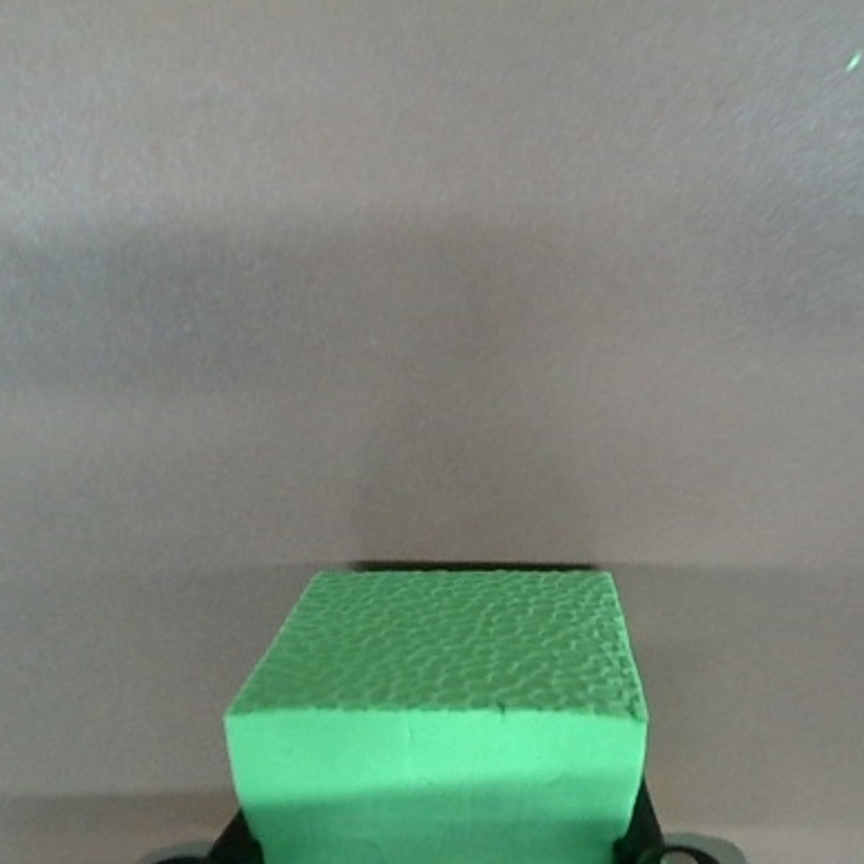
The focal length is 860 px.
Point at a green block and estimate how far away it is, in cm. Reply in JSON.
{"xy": [439, 727], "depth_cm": 11.7}
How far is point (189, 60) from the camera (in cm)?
15.5
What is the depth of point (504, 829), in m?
0.123
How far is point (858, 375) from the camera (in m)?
0.164
